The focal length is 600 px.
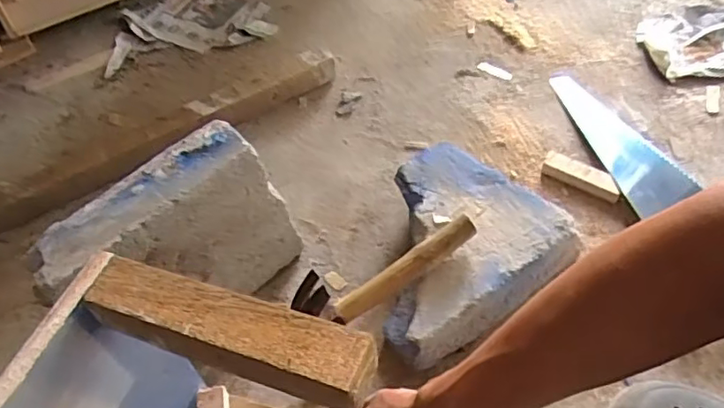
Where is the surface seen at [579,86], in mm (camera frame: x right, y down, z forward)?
(325, -176, 893)

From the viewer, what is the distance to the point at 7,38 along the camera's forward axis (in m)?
1.053

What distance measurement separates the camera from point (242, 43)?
1.029 meters

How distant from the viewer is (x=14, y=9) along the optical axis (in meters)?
1.072

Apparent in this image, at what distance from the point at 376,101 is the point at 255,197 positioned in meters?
0.357

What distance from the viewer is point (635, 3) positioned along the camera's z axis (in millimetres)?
1021

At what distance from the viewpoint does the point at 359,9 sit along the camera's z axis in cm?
108.2

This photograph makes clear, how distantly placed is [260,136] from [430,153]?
0.283 meters

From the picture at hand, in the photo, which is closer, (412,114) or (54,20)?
(412,114)

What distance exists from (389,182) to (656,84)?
433 millimetres

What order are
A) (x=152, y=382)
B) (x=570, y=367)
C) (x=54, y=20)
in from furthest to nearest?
(x=54, y=20) → (x=152, y=382) → (x=570, y=367)

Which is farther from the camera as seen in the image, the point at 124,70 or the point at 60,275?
the point at 124,70

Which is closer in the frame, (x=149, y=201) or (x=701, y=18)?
(x=149, y=201)

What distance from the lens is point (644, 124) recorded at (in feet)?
2.758

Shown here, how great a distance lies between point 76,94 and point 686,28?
1.004 metres

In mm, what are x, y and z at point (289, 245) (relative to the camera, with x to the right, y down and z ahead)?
(-87, 49, 712)

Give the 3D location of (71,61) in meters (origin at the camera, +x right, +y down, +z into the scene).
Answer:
(-0.517, -0.254, 1.067)

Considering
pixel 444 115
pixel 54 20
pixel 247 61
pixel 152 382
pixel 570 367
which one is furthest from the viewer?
pixel 54 20

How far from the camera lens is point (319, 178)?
33.26 inches

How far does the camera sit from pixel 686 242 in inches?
11.47

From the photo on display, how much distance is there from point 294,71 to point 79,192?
0.359 metres

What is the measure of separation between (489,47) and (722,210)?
74.5cm

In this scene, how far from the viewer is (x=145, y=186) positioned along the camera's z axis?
1.875 feet
